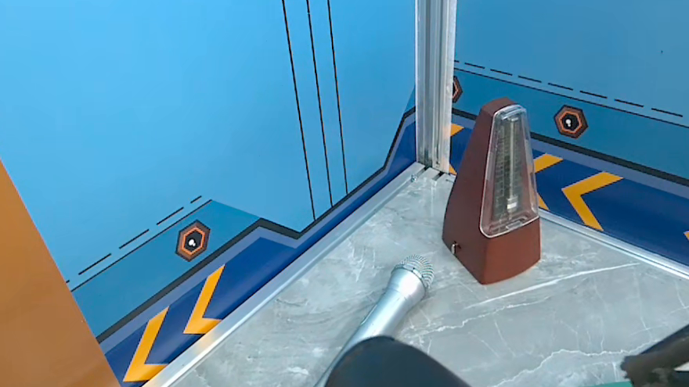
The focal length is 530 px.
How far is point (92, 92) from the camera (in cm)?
46.5
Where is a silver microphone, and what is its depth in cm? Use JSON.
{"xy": [412, 277], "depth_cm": 62.5}
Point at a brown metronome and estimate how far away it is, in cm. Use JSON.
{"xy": [490, 232], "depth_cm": 63.8}
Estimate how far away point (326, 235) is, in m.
0.767
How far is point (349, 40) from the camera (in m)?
0.695
